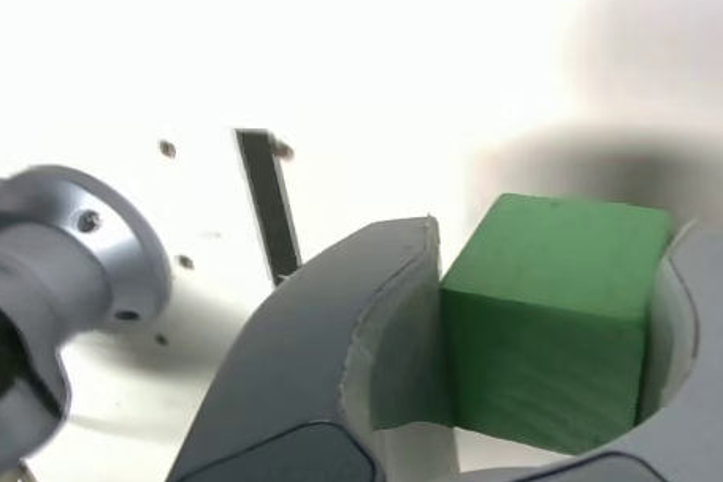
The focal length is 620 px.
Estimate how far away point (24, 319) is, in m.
0.283
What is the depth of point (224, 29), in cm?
26.2
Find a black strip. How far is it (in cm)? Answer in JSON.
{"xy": [263, 173], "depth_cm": 29.6}
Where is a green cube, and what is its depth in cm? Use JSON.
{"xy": [549, 287], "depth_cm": 10.9}
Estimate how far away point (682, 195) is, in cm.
25.0
